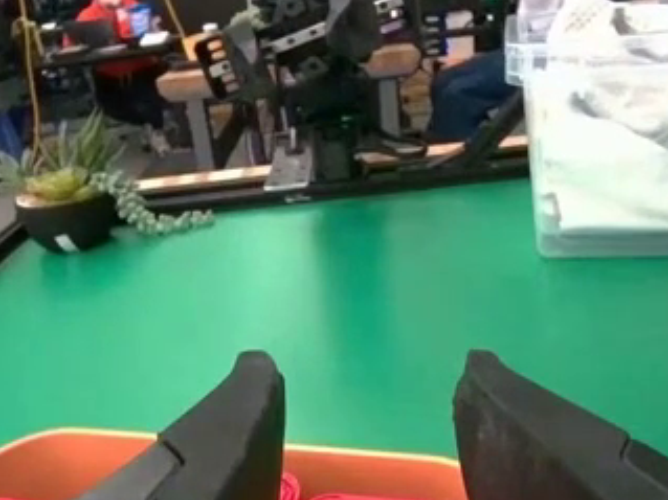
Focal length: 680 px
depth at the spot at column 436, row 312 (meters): 0.499
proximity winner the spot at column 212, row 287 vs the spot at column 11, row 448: spot at column 11, row 448
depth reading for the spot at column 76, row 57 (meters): 3.904
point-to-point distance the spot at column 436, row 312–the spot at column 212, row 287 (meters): 0.202
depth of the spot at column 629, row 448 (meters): 0.072
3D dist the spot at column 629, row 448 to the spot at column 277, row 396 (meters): 0.042
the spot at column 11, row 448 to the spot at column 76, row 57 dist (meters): 4.074
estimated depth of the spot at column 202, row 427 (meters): 0.076
